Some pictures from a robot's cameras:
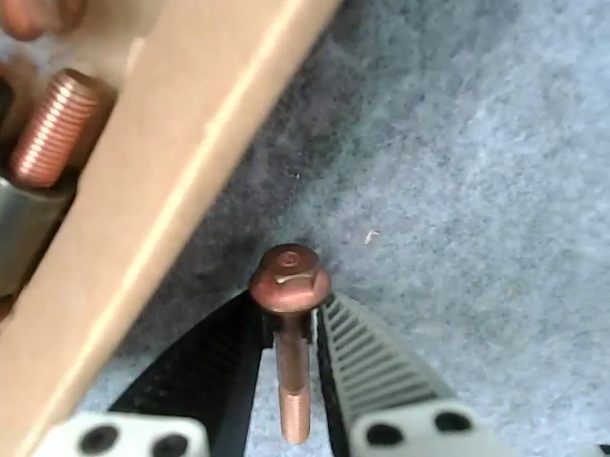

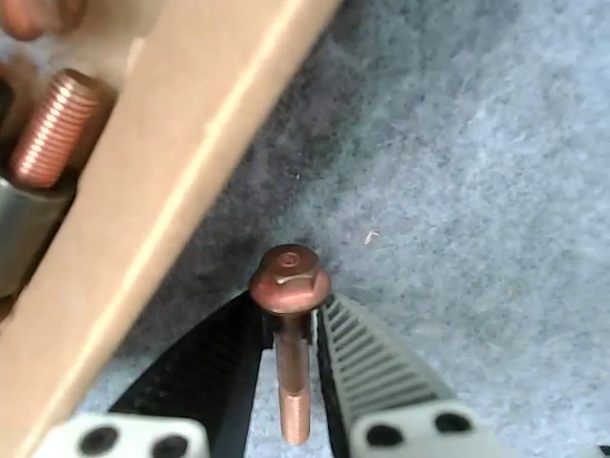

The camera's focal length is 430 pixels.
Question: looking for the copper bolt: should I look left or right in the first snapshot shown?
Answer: Left.

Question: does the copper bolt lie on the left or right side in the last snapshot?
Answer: Left.

